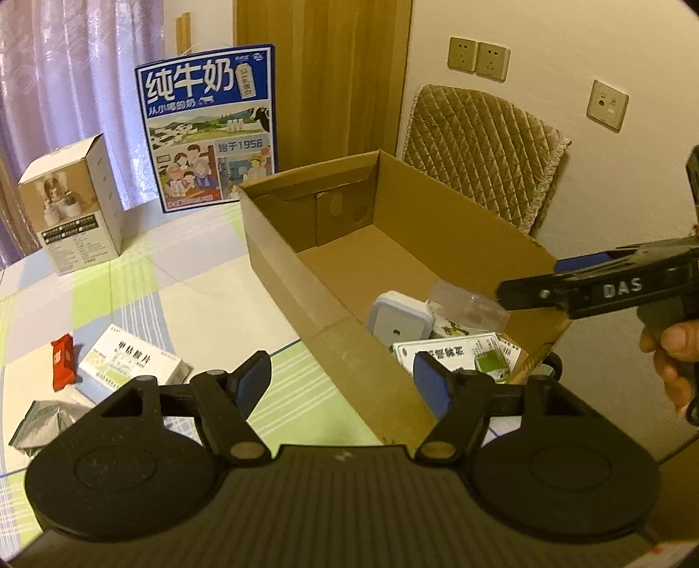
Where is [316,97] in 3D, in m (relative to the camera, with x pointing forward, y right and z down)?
(0.680, -0.064, -0.425)

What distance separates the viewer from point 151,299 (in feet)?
1.256

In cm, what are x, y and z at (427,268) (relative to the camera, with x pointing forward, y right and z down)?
(45.3, 12.0, -1.4)

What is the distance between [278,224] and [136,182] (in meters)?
1.192

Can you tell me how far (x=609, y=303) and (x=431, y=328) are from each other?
0.195 meters

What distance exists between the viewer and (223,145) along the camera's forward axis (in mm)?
487

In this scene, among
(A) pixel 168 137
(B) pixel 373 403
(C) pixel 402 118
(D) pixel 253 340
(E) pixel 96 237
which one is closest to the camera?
(B) pixel 373 403

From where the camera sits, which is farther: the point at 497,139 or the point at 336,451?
the point at 497,139

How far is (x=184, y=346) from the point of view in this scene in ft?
1.104

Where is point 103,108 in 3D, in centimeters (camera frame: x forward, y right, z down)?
(90.3, -95.8, -68.0)

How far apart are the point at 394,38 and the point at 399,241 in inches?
24.60

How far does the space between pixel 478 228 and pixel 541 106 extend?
0.481m

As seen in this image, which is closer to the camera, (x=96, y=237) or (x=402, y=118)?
(x=96, y=237)

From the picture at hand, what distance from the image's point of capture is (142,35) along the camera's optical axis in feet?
2.699

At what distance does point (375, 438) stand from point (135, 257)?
1.432 feet

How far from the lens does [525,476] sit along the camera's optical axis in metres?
0.046

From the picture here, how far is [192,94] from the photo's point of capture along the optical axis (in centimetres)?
41.1

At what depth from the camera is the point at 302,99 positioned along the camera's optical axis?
663 millimetres

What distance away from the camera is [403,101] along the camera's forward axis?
0.850 meters

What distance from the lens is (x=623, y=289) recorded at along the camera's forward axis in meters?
0.112

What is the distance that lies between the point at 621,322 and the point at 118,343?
3.194 feet

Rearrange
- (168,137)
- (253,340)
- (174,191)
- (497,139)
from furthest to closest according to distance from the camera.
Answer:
1. (497,139)
2. (174,191)
3. (168,137)
4. (253,340)
